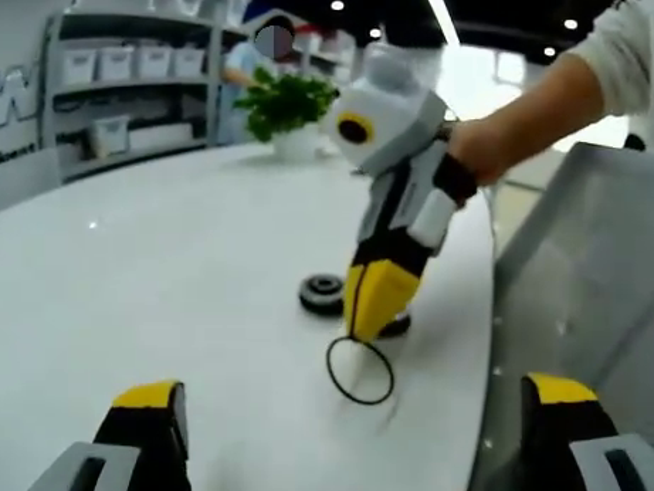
**Question:** What's the range from the camera to the spot at (545,56)? Answer in a sentence.
**Answer:** It's 10.9 ft away.

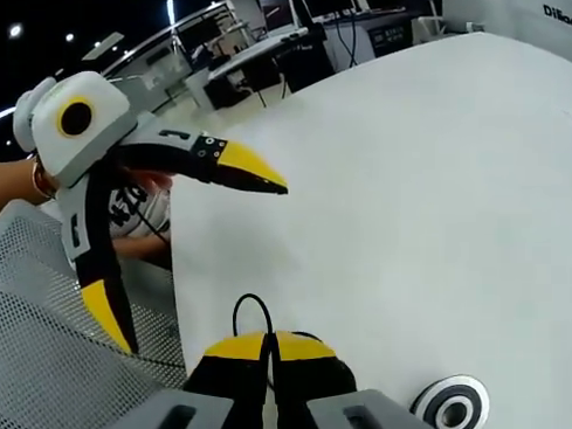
**Question:** What's the range from the camera to the spot at (63,127)? Answer in a sentence.
**Answer:** It's 0.3 ft away.

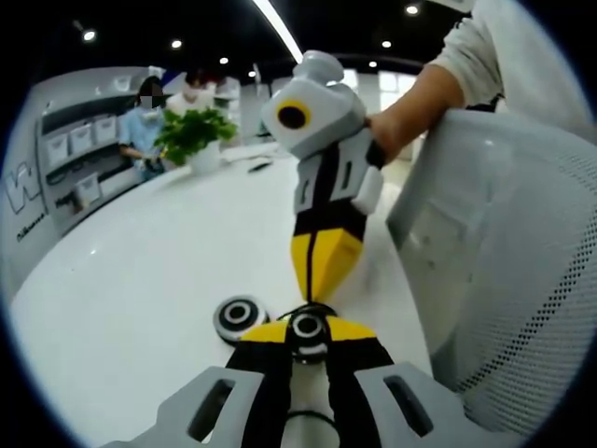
**Question:** What's the range from the camera to the spot at (320,391)? Answer in a sentence.
**Answer:** It's 0.3 ft away.

